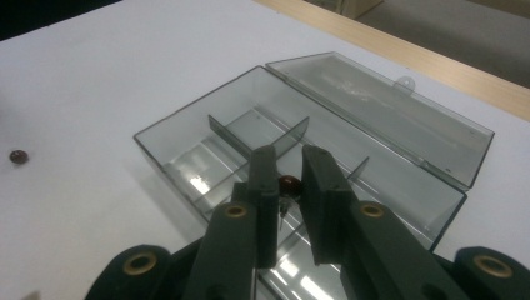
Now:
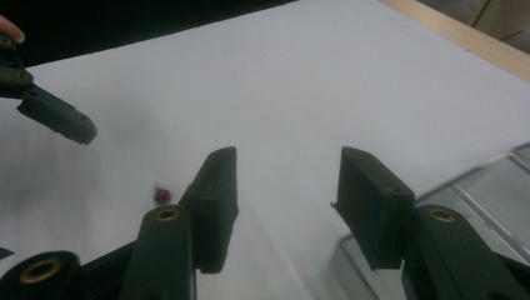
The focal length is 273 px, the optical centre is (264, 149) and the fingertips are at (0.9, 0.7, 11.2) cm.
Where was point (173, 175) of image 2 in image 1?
[29, 141]
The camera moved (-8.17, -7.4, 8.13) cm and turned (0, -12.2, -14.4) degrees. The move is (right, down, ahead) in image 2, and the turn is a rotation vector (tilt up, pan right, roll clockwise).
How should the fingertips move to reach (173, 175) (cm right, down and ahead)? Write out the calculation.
In image 1: (29, 141)
Lens distortion: small
With the camera's turn undone = (29, 141) rotated by (0, 12.2, 14.4) degrees = (123, 98)
Parallax in y = 98 - 175 = -77 px
Pixels from centre = 98 - 149 = -51 px
Depth = (focal length * move down - pixels from centre * move ahead) / parallax = (273 * (-7.4) - (-51) * 8.13) / (-77) = (-2020.2 - (-414.63)) / (-77) = -1605.57 / (-77) = 20.9 cm
Right of the camera = (x - centre x) * depth / focal length = (173 - 264) * 20.9 / 273 = -7.0 cm
Down from the camera = (y - centre y) * depth / focal length = (175 - 149) * 20.9 / 273 = 2.0 cm
Offset = (right, down, depth) - fingertips = (-7.0, 2.0, 20.9) - (0.9, 0.7, 11.2) = (-7.9, 1.3, 9.7) cm
Between the fingers? no
